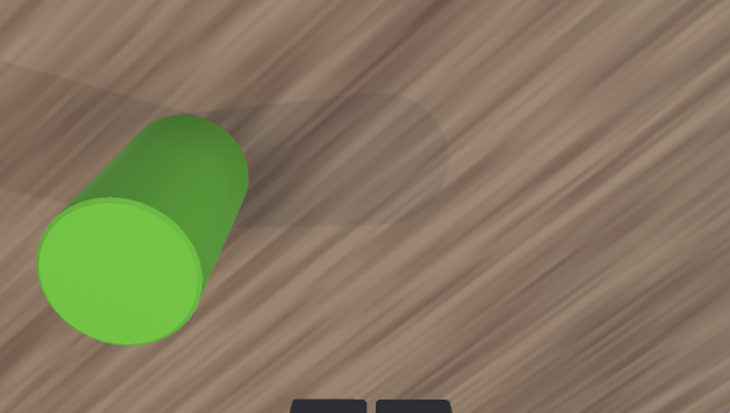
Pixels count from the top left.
Determine the distance from the point at column 268, row 170 to the point at column 216, row 65. [cm]
3.7 cm.
Is the cylinder at column 144, row 233 nearer to the camera than the point at column 100, row 164, or the other way round?
The cylinder at column 144, row 233.
Who's closer to the camera, the point at column 120, row 182 or the point at column 723, row 283?
The point at column 120, row 182.
Along the viewing direction, how far away is the point at column 216, row 65? [cm]
25.9 cm.
Tell me how far it is between the point at column 14, row 359 and the cylinder at column 144, row 233. [cm]
13.7 cm.
Please tell me the depth of the point at column 268, row 170 as seen from the camera. [cm]
27.1 cm.
Depth to the point at column 14, row 359, please. [cm]
29.8 cm.
